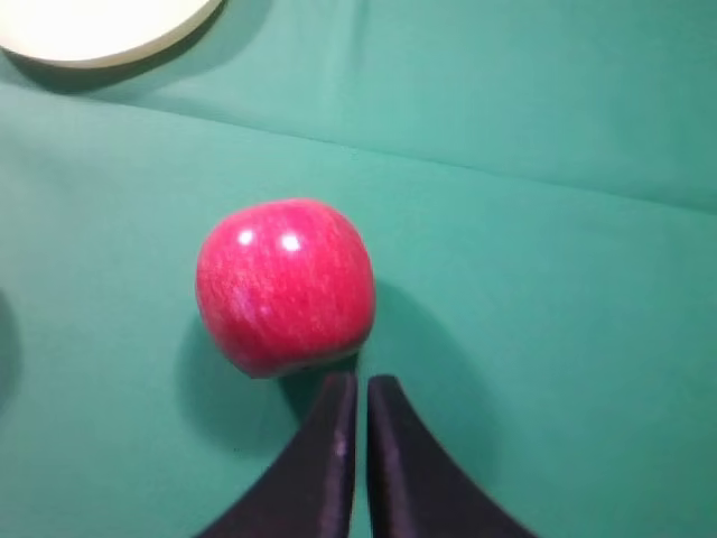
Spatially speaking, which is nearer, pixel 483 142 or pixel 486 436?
pixel 486 436

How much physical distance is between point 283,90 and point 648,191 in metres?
0.212

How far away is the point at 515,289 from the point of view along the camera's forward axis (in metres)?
0.286

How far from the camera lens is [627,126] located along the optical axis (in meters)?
0.311

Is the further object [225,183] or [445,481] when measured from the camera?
[225,183]

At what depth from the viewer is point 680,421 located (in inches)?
10.28

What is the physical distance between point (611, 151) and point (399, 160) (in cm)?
11.6

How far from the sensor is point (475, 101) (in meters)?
0.322

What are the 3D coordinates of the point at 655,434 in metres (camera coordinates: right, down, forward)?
(0.139, 0.081, 0.260)

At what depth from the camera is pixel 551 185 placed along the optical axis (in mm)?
303

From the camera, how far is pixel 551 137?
31.2 centimetres

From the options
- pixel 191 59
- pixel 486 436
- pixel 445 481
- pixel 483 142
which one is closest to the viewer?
pixel 445 481

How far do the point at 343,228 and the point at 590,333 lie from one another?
0.138 metres

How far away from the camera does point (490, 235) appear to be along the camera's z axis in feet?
0.970

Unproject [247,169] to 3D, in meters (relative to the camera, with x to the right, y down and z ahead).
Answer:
(-0.063, -0.052, 0.317)

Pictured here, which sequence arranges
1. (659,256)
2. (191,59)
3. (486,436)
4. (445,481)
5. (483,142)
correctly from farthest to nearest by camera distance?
(191,59) > (483,142) > (659,256) > (486,436) > (445,481)

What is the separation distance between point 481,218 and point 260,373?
0.145 m

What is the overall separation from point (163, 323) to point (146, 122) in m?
0.124

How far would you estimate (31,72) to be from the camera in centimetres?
34.8

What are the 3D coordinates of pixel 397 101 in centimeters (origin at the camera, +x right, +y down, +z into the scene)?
(2.3, -9.3, 32.5)

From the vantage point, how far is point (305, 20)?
1.139 feet

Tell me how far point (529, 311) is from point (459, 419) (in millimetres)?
65

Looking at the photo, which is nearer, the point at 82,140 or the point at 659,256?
the point at 659,256
